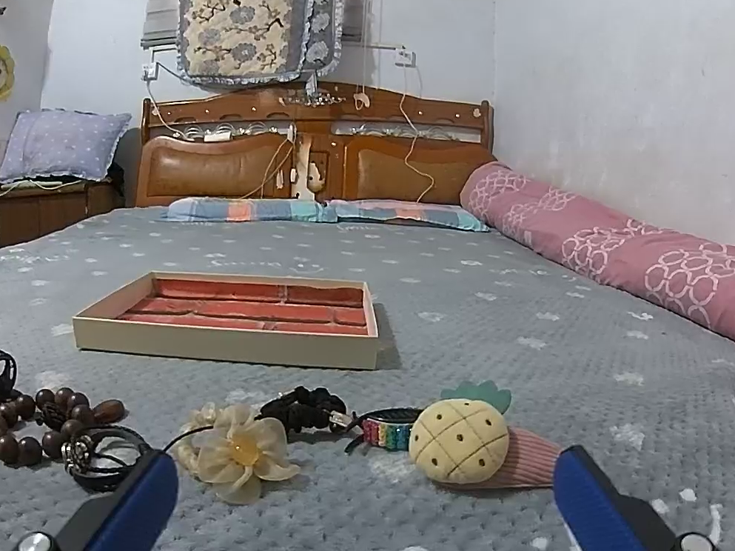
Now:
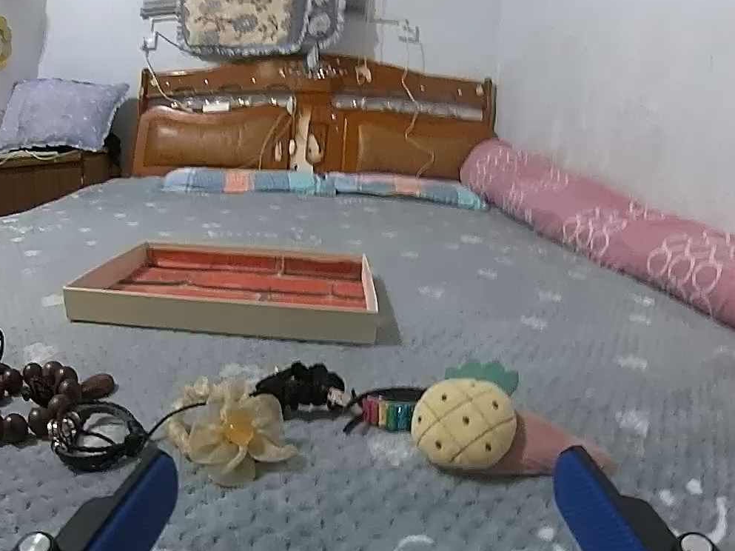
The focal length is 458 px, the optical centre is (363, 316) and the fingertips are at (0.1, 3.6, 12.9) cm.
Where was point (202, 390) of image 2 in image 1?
[209, 415]
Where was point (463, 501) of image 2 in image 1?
[460, 515]
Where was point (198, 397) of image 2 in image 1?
[206, 421]
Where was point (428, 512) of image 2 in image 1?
[425, 526]
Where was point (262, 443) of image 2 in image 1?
[267, 464]
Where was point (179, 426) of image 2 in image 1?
[188, 449]
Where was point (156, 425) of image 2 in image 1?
[166, 448]
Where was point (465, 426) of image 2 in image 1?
[460, 443]
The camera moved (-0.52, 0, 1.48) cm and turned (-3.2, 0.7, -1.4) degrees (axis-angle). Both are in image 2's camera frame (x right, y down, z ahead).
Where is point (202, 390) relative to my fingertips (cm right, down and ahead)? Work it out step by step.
In image 1: (209, 415)
Lens distortion: small
Corrected for the turn = (209, 415) rotated by (3.2, -0.7, 1.4) degrees = (202, 385)
Disparity in y = 385 - 390 = -5 px, too small to triangulate
Depth: about 28.7 cm
Right of the camera: about -10.7 cm
Down from the camera: about 4.9 cm
From the fingertips = (right, down, depth) - fingertips = (-10.7, 4.9, 28.7) - (0.1, 3.6, 12.9) = (-10.8, 1.3, 15.8) cm
Is that point where the fingertips would close? no
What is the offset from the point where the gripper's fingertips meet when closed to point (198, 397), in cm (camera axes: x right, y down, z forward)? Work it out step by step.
In image 1: (206, 421)
Lens distortion: small
Corrected for the turn = (206, 421) rotated by (3.2, -0.7, 1.4) degrees = (199, 391)
Disparity in y = 391 - 397 = -6 px, too small to triangulate
Depth: about 28.0 cm
Right of the camera: about -10.7 cm
Down from the camera: about 5.2 cm
From the fingertips = (right, down, depth) - fingertips = (-10.7, 5.2, 28.0) - (0.1, 3.6, 12.9) = (-10.8, 1.6, 15.1) cm
Is that point where the fingertips would close? no
